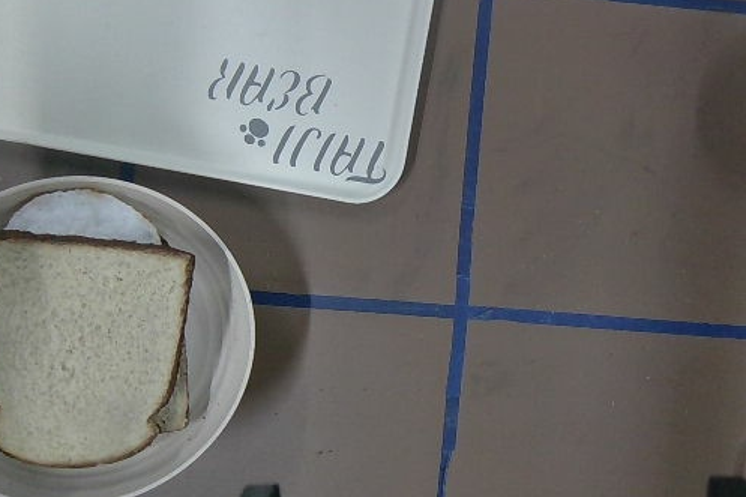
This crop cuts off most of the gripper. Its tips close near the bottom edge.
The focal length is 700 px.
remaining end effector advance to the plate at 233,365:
0.33 meters
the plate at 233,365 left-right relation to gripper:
left
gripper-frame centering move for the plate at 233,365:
left 0.16 meters, down 0.06 meters
